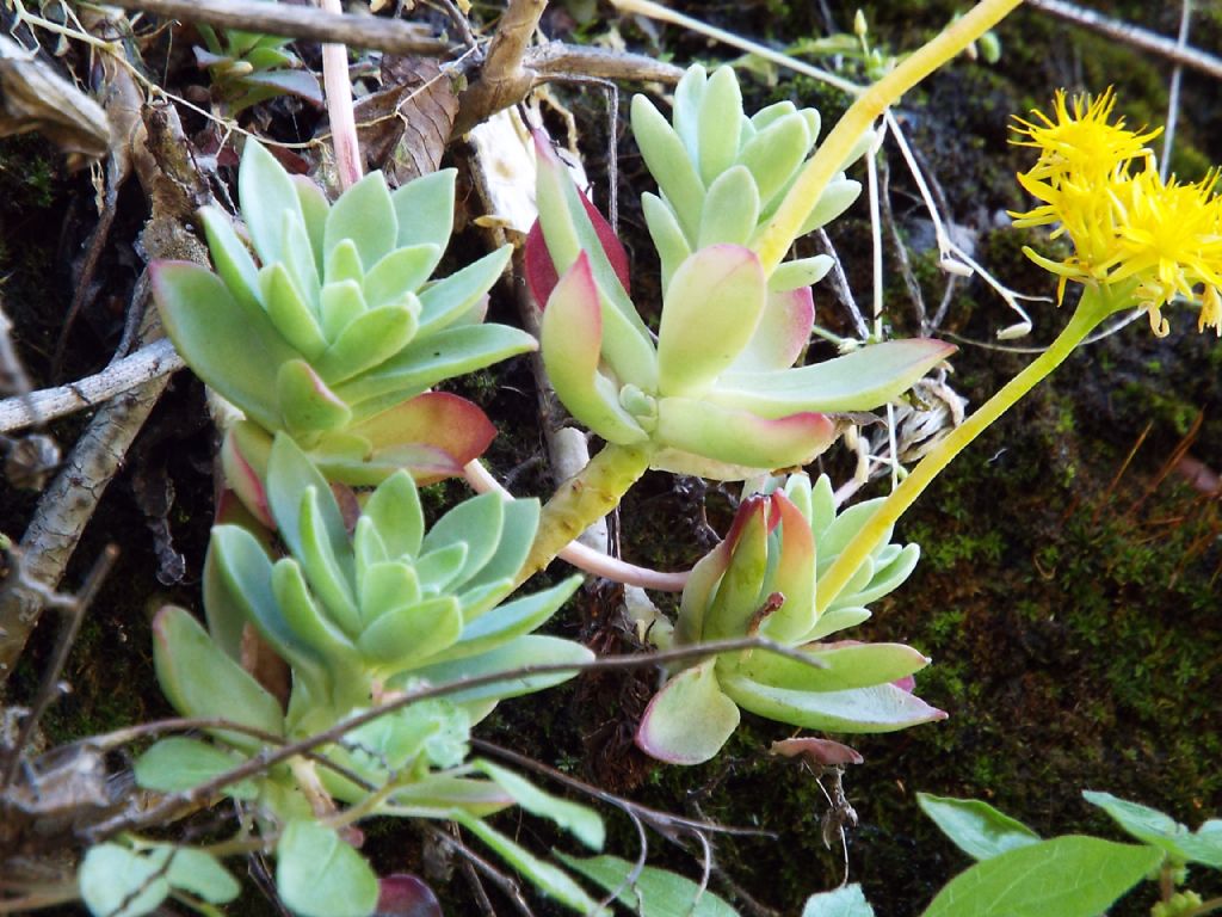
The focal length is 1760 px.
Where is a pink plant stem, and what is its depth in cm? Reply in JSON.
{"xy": [582, 551], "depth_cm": 25.9}
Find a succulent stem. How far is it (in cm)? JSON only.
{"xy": [958, 443], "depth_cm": 24.2}
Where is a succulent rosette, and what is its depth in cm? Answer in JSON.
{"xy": [707, 308], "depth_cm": 23.3}
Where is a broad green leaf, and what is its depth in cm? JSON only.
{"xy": [834, 380], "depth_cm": 24.6}
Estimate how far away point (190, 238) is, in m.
0.272
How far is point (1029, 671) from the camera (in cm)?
32.5
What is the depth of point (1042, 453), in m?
0.336
